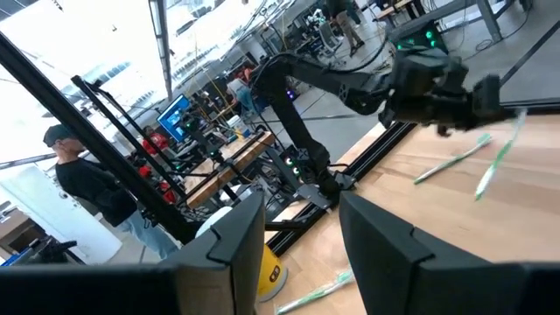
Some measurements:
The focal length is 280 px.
Input: Please tell me the depth of the point at (403, 286) as seen from the camera. Roughly is fine. Tell me briefly.
Output: Around 64 mm.
Input: From where this photo was taken, how far away is the toothbrush at (490, 175)? Roughly is fine. Answer in a sentence.
Output: It's 535 mm away.
Input: The point at (101, 253) vs the point at (95, 141): how much deeper into the scene is the first? Roughly is fine. Tell me briefly.
Output: Approximately 4452 mm.
Input: Give me the direct distance from the toothbrush at (490, 175) to the point at (95, 141). Roughly is fine. Tell me briefly.
Output: Just about 798 mm.
Input: Does the point at (539, 174) or the point at (173, 234) sit farther from the camera? Answer in a sentence.
Output: The point at (173, 234) is the farther one.
Input: What distance is there between the point at (329, 199) and the point at (539, 174)? Roughly is fine. Tell me briefly.
Output: roughly 444 mm
Input: Camera-to-point at (496, 165) range? Roughly is fine. Answer in a sentence.
Output: It's 545 mm away.
Input: Range to the point at (329, 199)? Roughly is fine. Answer in a sentence.
Output: That's 790 mm.
